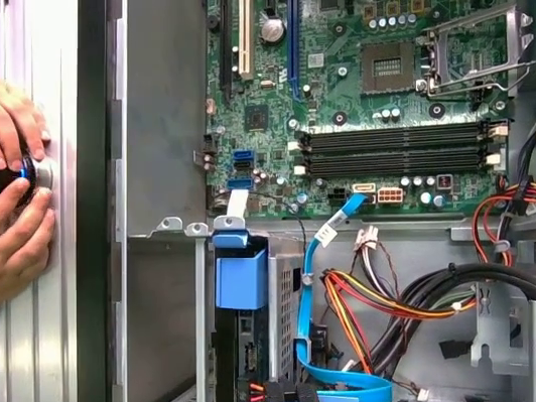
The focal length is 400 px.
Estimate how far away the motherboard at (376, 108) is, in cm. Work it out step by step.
Actual span ≈ 24.0 cm
Edge pixels: (207, 108), (508, 108)
Span in pixels = 508 − 207 = 301 px
Distance from the camera = focal length × actual span ÷ span in pixels = 400 × 24.0 ÷ 301 = 31.9 cm
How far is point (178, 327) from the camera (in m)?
0.31
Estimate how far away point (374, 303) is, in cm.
26.0
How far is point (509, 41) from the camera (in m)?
0.27
